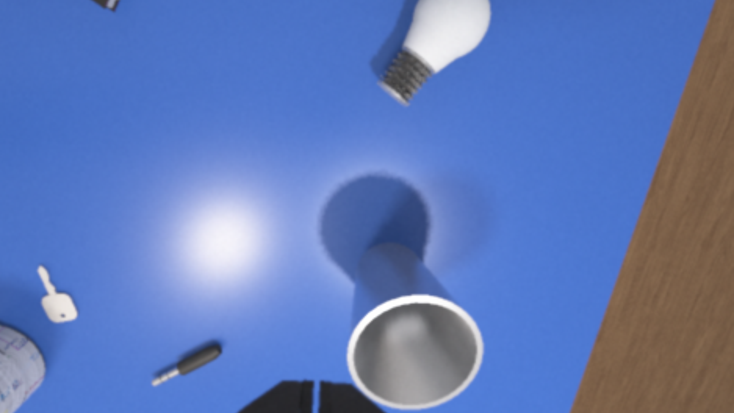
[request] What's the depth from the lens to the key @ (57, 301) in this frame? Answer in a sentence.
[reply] I'd say 0.300 m.
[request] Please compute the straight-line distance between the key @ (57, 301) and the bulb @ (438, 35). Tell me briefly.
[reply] About 0.341 m, straight-line.
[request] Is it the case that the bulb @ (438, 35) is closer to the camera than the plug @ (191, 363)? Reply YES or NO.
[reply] YES
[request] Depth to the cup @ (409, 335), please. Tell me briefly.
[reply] Somewhere near 0.287 m.
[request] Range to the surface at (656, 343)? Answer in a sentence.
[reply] It's about 1.442 m away.
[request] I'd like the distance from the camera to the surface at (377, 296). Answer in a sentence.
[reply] The surface at (377, 296) sits about 0.227 m away.
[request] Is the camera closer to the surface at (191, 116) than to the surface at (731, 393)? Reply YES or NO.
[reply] YES
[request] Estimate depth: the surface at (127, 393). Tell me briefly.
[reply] 0.334 m.
